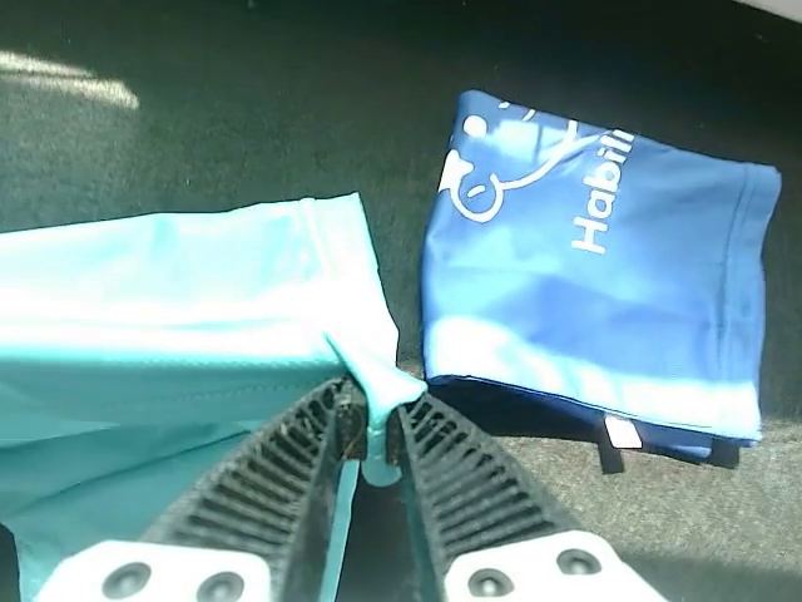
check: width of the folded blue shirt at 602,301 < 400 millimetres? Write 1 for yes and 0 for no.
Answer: 1
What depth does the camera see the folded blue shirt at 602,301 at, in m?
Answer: 0.28
